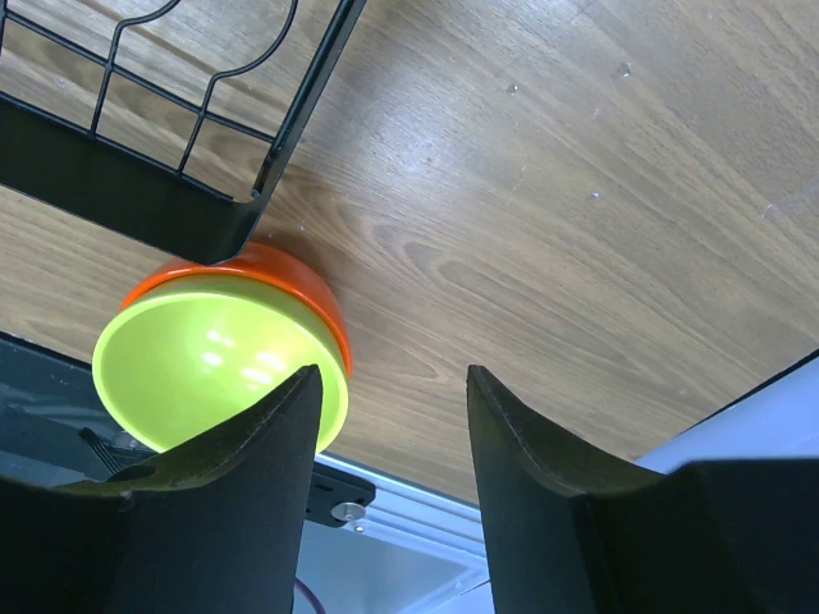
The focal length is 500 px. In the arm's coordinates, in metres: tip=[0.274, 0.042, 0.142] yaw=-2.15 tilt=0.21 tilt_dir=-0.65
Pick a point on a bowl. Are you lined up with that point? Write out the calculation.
Bowl: at (206, 344)
Going straight down, the gripper lands at: (395, 189)
Gap right in the image ≈ -0.100 m
Gap up in the image ≈ -0.065 m
Image right, in the arm's axes = (cos(yaw), sin(yaw)) = (cos(-2.15), sin(-2.15)) = (-0.547, -0.837)
Image up, in the arm's axes = (-sin(yaw), cos(yaw)) = (0.837, -0.547)
Move = gap right × image right + gap up × image up = -0.100 × (-0.547, -0.837) + (-0.065) × (0.837, -0.547) = (0.000, 0.119) m
Goal = tip + move = (0.274, 0.042) + (0.000, 0.119) = (0.274, 0.161) m
Distance to move = √(0.000² + 0.119²) = 0.119 m
Lined up (within 0.02 m)? 0.119 ≥ 0.02, so no
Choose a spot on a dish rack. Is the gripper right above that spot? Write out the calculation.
Dish rack: at (58, 160)
Going straight down, the gripper lands at: (395, 189)
Gap right in the image ≈ -0.128 m
Gap up in the image ≈ 0.036 m
Image right, in the arm's axes = (cos(yaw), sin(yaw)) = (cos(-2.15), sin(-2.15)) = (-0.547, -0.837)
Image up, in the arm's axes = (-sin(yaw), cos(yaw)) = (0.837, -0.547)
Move = gap right × image right + gap up × image up = -0.128 × (-0.547, -0.837) + 0.036 × (0.837, -0.547) = (0.100, 0.087) m
Goal = tip + move = (0.274, 0.042) + (0.100, 0.087) = (0.374, 0.129) m
Distance to move = √(0.100² + 0.087²) = 0.133 m
Lined up (within 0.02 m)? 0.133 ≥ 0.02, so no
